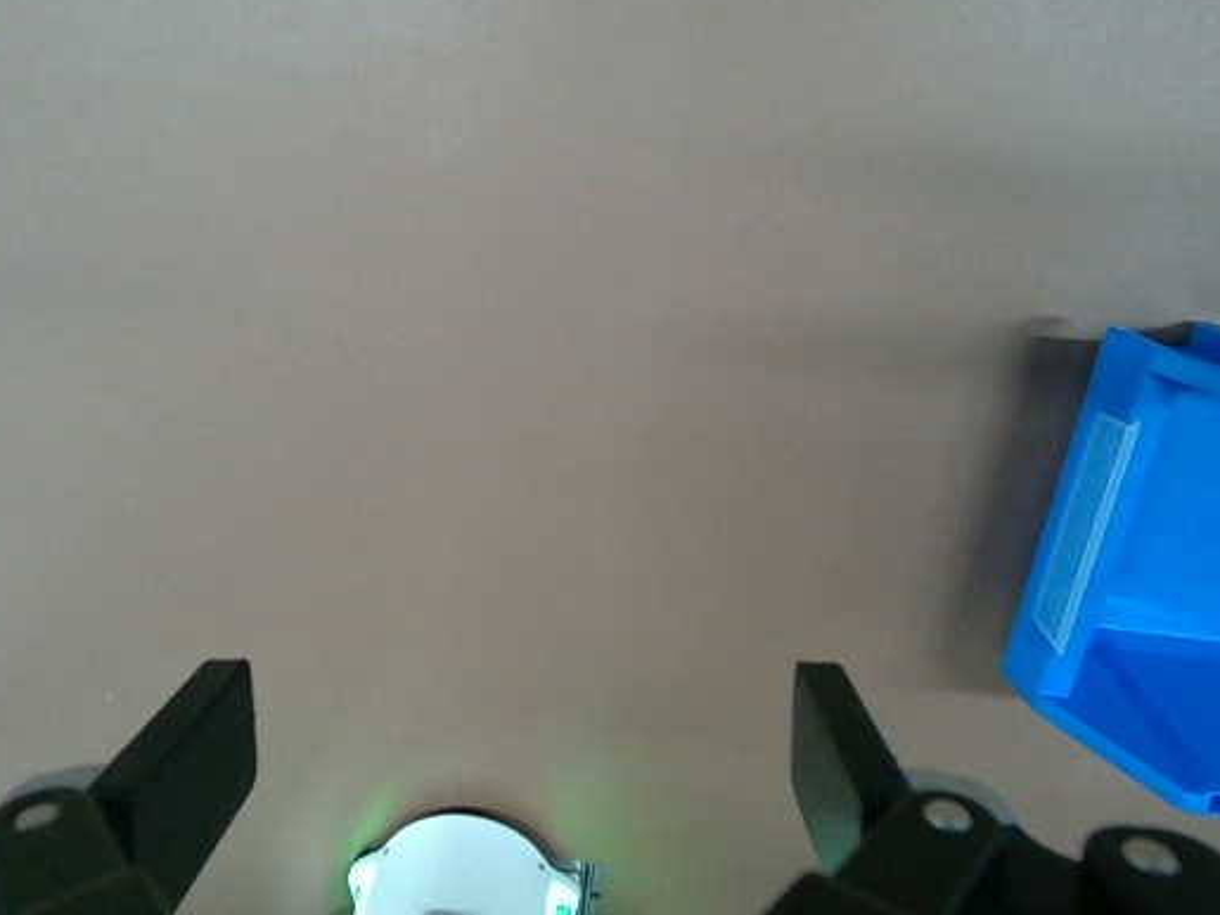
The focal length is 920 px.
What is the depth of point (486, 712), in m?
0.696
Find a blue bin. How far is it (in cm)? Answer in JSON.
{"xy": [1173, 631], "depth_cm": 62.4}
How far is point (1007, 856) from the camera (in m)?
0.100
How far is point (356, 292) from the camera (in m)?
0.594
